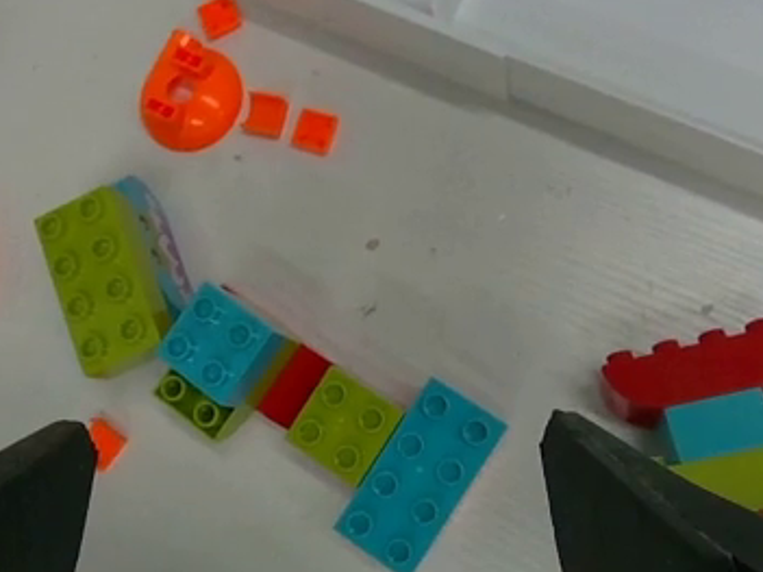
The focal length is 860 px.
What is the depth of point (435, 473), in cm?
29.2
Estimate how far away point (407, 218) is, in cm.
34.6
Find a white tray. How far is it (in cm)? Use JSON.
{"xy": [361, 7], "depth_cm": 32.1}
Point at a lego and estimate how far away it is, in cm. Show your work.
Pixel: (422, 475)
Opposite edges: (370, 554), (469, 401)
Size in the image = √((469 − 370)² + (554 − 401)²) = 182 px
True size ≈ 6.3 cm
Distance = focal length × true size ÷ size in the image = 860 × 6.3 ÷ 182 = 29.8 cm
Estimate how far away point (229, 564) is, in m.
0.342
